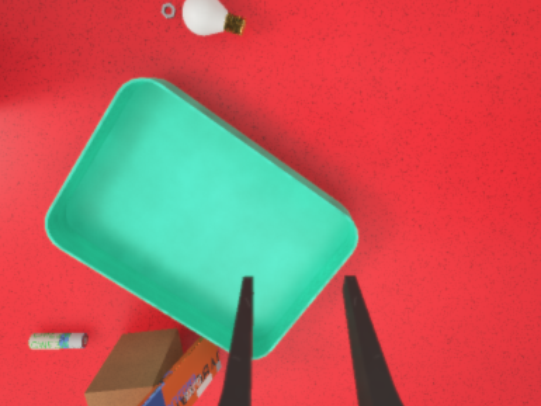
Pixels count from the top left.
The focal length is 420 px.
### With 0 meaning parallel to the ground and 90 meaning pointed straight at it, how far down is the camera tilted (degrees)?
74°

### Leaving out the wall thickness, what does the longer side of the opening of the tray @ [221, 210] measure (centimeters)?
22 cm

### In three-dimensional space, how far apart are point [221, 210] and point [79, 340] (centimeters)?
18 cm

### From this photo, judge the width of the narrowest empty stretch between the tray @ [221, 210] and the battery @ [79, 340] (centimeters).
8 cm

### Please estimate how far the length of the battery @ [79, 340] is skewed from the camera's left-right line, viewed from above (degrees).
1°

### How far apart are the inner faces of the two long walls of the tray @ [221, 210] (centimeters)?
16 cm

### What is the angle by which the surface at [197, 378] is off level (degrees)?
69°

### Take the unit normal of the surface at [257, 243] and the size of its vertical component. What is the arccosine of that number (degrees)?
0°

